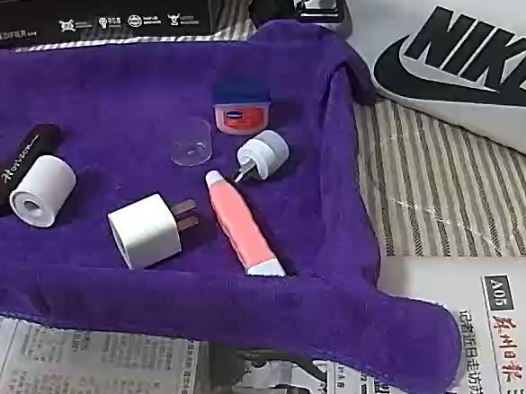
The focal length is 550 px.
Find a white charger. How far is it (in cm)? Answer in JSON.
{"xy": [146, 229], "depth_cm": 26.7}
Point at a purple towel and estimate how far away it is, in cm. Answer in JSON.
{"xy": [99, 298], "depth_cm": 24.5}
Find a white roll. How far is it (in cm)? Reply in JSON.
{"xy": [43, 189], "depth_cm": 28.9}
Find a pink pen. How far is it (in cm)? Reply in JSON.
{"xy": [241, 225], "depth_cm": 28.6}
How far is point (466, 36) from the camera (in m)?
0.291
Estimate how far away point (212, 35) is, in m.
0.447
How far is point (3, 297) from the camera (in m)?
0.251
